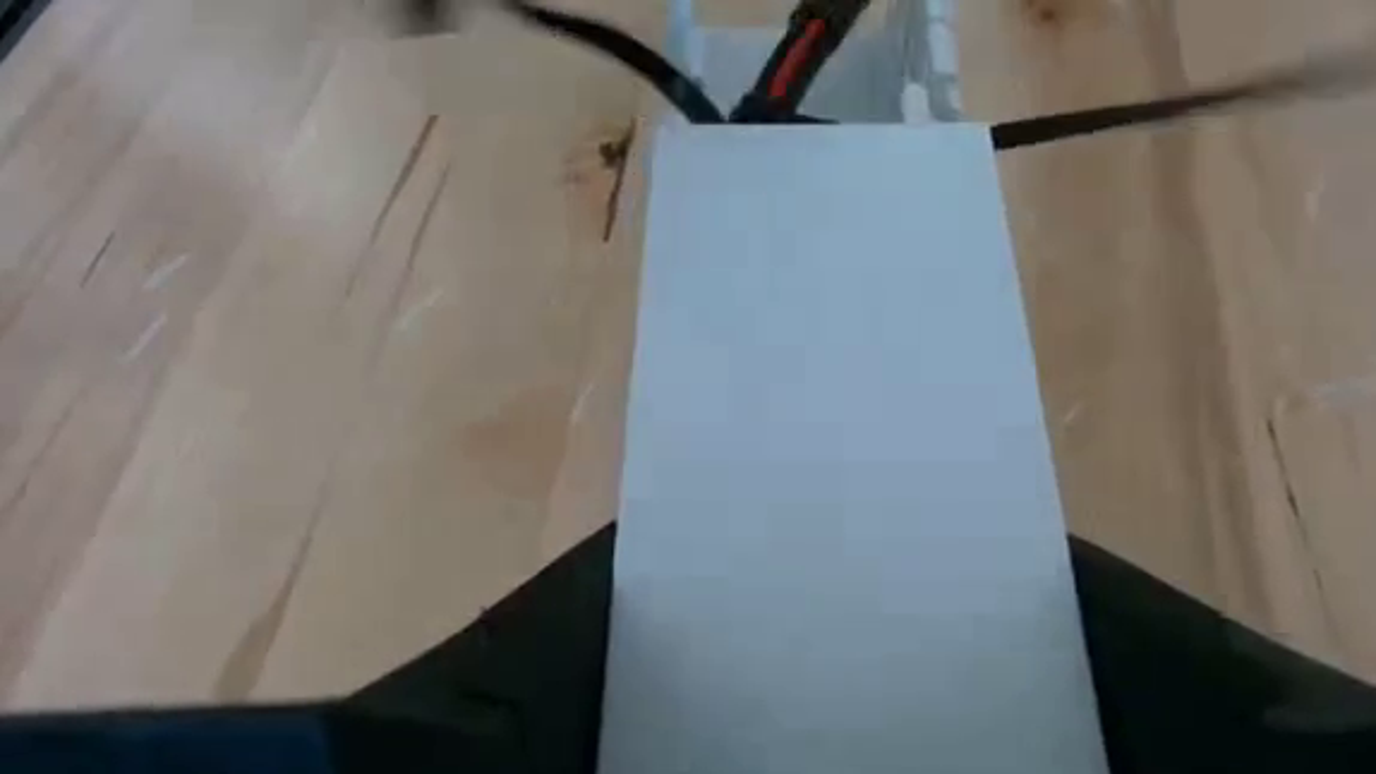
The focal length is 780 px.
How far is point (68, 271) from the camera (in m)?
0.167
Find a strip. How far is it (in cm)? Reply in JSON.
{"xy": [840, 456], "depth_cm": 8.1}
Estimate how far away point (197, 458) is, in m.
0.145
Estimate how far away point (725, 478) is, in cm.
8.0
